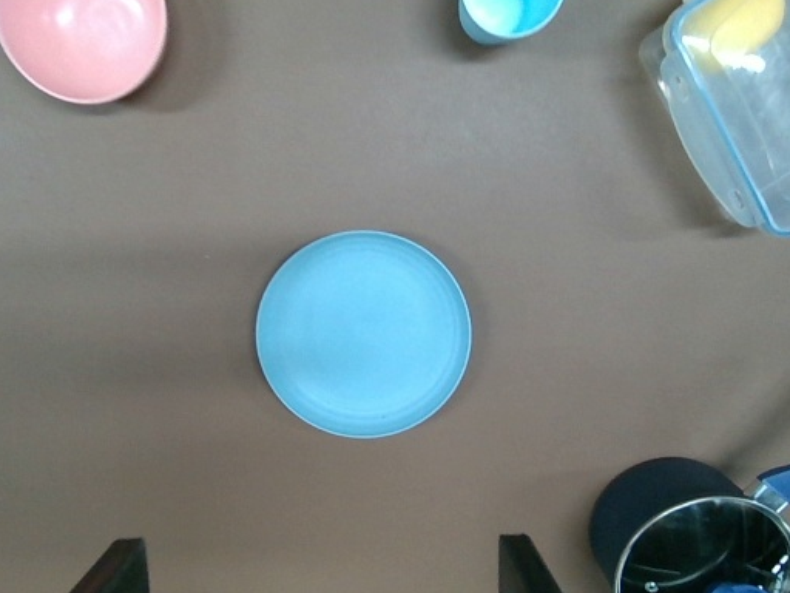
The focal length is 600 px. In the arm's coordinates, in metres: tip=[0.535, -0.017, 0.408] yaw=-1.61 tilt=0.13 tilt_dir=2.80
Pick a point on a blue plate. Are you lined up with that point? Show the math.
Blue plate: pixel (363, 335)
Where the gripper would land: (366, 284)
Offset right in the image ≈ -0.003 m
Offset up in the image ≈ -0.050 m
Image right, in the arm's axes = (cos(yaw), sin(yaw)) = (cos(-1.61), sin(-1.61)) = (-0.039, -0.999)
Image up, in the arm's axes = (-sin(yaw), cos(yaw)) = (0.999, -0.039)
Move = offset right · image right + offset up · image up = -0.003 · (-0.039, -0.999) + (-0.050) · (0.999, -0.039) = (-0.050, 0.005) m
New position = tip + move = (0.535, -0.017) + (-0.050, 0.005) = (0.485, -0.012) m
Length of the move = √((-0.050)² + 0.005²) = 0.050 m
Lined up (within 0.02 m)? 0.050 ≥ 0.02, so no
